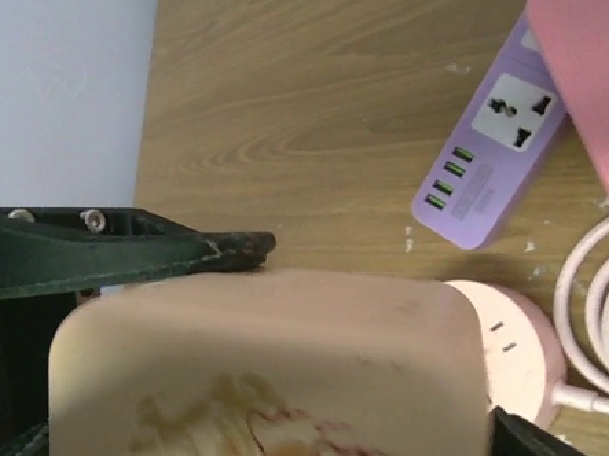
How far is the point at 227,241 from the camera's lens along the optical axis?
0.102 m

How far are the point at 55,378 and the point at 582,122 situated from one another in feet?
0.853

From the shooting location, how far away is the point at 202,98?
609mm

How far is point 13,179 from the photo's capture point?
0.636 m

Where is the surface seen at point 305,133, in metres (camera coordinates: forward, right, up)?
(0.476, 0.001, 0.081)

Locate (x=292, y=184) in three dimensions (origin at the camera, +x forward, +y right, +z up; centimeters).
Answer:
(47.9, -1.1, 3.8)

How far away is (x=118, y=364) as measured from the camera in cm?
6.8

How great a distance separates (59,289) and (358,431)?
0.235ft

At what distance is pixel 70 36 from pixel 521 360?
2.174 ft

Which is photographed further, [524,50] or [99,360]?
[524,50]

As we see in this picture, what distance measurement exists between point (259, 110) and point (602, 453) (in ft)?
1.302

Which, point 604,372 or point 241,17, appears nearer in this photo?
point 604,372

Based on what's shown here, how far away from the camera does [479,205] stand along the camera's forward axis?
313 mm

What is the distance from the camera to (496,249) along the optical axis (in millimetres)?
335

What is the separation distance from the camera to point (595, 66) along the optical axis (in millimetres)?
257

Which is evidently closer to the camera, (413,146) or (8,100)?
(413,146)

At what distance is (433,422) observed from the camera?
2.58 inches

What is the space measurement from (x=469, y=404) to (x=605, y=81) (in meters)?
0.239

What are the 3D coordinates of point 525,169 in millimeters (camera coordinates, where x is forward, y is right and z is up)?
(301, 120, 31)

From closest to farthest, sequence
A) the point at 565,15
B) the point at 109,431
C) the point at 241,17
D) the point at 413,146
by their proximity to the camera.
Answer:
the point at 109,431 → the point at 565,15 → the point at 413,146 → the point at 241,17

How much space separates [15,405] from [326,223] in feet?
1.065

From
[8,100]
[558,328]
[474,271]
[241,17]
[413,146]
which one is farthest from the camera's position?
[8,100]

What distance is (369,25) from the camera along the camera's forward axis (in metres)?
0.443
